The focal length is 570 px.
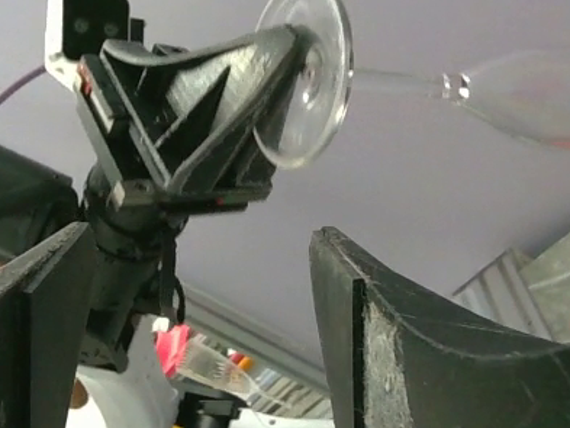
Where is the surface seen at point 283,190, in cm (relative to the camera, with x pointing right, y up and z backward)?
(-0.3, 2.8, -67.6)

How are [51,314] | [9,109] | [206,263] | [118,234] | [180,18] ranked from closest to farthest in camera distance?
[51,314] < [118,234] < [180,18] < [9,109] < [206,263]

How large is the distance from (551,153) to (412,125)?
153mm

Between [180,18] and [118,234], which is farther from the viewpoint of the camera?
[180,18]

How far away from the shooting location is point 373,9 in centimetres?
54.9

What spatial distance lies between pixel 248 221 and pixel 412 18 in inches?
11.82

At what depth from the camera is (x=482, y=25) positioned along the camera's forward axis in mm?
557

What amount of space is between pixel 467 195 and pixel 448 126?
0.093 m

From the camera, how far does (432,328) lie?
0.266ft

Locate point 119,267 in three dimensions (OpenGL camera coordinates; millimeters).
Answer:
(-90, -29, -306)

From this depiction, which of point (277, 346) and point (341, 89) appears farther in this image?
point (277, 346)

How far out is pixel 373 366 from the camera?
87 mm

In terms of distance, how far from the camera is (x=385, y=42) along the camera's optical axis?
0.569 metres

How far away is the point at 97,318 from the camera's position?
0.331 m

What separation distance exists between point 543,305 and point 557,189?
12.9cm

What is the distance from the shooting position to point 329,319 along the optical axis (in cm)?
12.0

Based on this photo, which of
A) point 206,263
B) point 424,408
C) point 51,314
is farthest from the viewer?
point 206,263

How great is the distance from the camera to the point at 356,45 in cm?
57.1

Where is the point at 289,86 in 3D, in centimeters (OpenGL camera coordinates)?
(0.1, 4.8, -21.5)

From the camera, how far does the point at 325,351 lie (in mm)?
126

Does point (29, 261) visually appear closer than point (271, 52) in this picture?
Yes

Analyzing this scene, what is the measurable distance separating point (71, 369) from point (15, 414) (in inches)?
1.25

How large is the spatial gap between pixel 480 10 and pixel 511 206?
0.237 m
